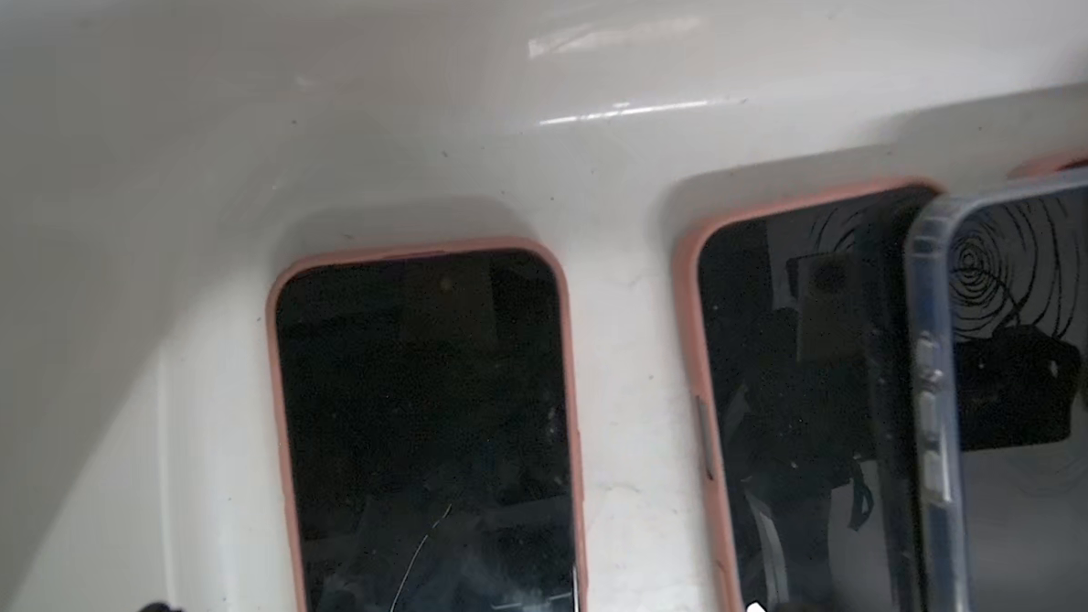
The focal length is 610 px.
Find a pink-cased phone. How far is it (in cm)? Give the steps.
Position in the image: (429, 514)
Endpoints: (294, 554), (582, 527)
Apparent size = sqrt((582 - 294)**2 + (554 - 527)**2) = 289 px
Physical size ~ 7.3 cm
Depth = focal length * physical size / apparent size = 610 * 7.3 / 289 = 15.4 cm
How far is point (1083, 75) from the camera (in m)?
0.161
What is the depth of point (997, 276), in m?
0.145
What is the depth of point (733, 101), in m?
0.159
